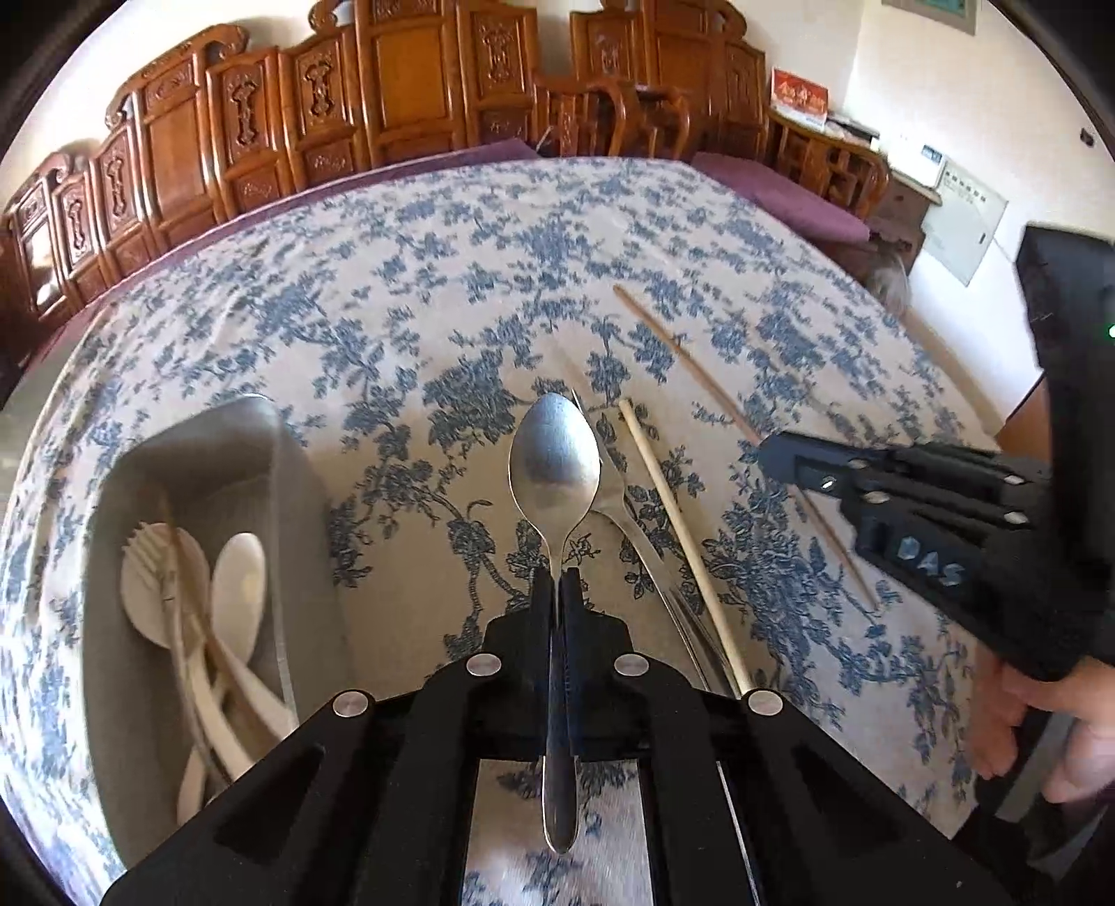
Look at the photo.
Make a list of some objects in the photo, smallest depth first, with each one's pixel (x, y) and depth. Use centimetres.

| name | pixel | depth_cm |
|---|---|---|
| metal fork | [706, 653] | 15.4 |
| wooden chopstick | [716, 608] | 16.0 |
| wooden chopstick | [727, 405] | 23.0 |
| purple seat cushion | [809, 215] | 73.1 |
| purple seat cushion | [511, 149] | 85.6 |

